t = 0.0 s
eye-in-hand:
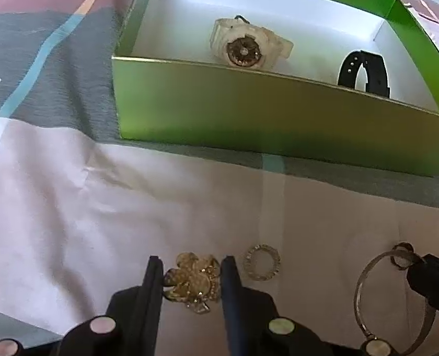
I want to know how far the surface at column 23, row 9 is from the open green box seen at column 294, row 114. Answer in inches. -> 12.7
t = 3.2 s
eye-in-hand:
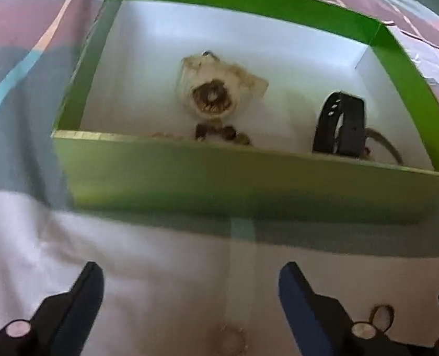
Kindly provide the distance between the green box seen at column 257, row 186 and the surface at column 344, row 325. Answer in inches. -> 4.0
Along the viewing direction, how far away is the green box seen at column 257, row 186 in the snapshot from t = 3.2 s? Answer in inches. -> 6.8
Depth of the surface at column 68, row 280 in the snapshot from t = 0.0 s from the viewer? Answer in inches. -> 6.2
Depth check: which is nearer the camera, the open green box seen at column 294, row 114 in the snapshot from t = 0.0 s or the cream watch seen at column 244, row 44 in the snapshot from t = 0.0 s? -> open green box
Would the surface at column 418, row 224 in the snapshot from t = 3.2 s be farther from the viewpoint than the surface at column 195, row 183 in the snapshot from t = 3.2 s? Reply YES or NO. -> YES
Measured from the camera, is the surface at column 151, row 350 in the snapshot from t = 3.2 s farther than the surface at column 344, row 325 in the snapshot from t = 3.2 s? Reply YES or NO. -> YES
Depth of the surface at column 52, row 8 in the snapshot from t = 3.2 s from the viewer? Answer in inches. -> 11.9
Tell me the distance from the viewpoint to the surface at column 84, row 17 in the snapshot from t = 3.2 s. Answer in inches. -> 11.5
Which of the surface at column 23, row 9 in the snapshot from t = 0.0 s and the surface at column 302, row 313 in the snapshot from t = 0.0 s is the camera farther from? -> surface at column 23, row 9 in the snapshot from t = 0.0 s
